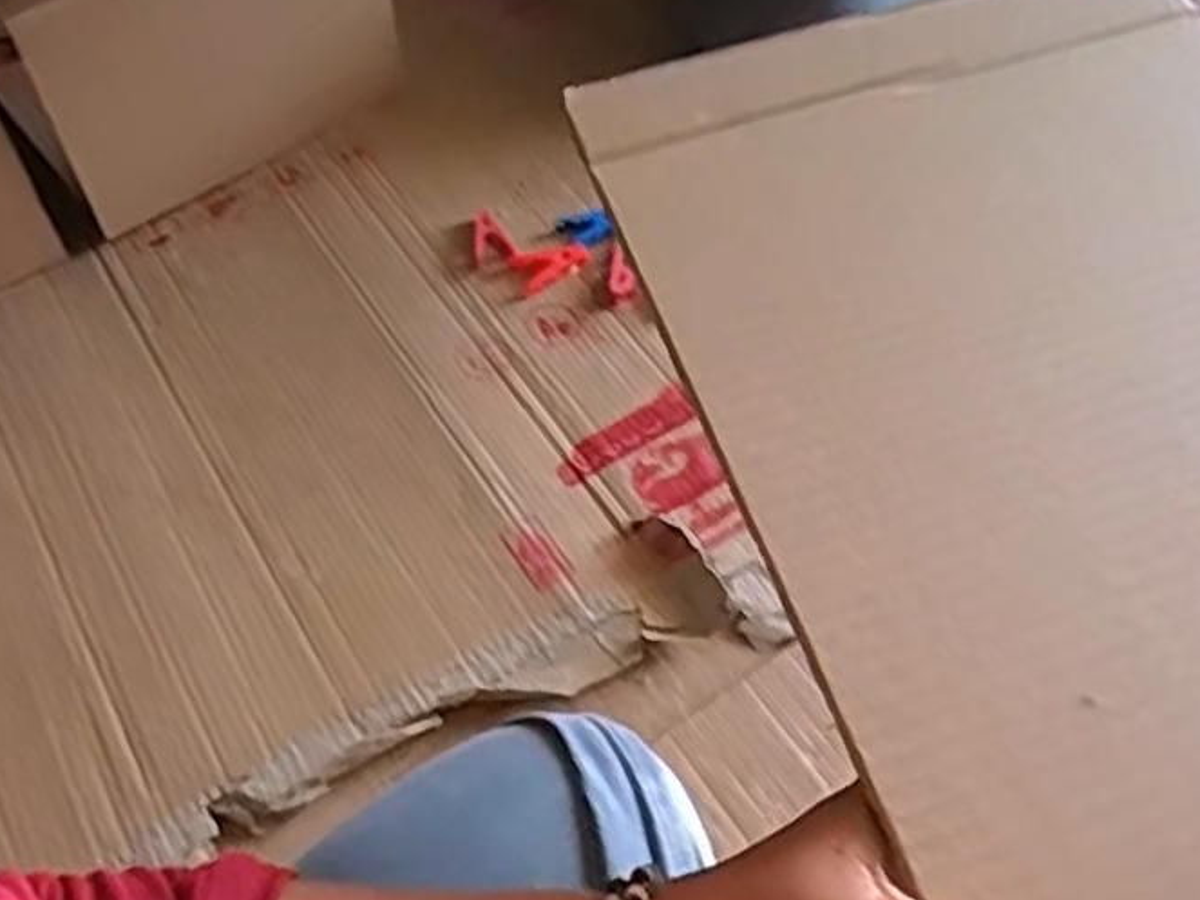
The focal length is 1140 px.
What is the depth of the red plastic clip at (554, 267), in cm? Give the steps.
Opposite edges: (521, 283), (589, 253)
Real span ≈ 5.5 cm
Span in the image = √((589 − 521)² + (283 − 253)²) = 74 px
Depth = focal length × real span ÷ span in the image = 1140 × 5.5 ÷ 74 = 84.7 cm
